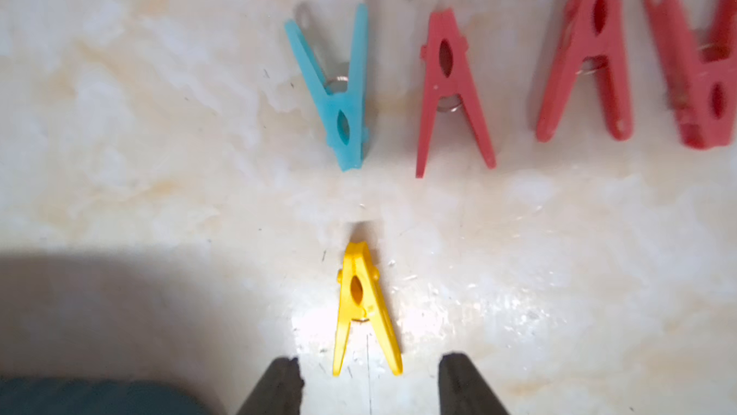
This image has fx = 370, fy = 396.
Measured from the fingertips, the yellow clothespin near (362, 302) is 5.5 centimeters away.
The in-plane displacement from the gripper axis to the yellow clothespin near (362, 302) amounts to 0.1 centimeters left and 2.2 centimeters down.
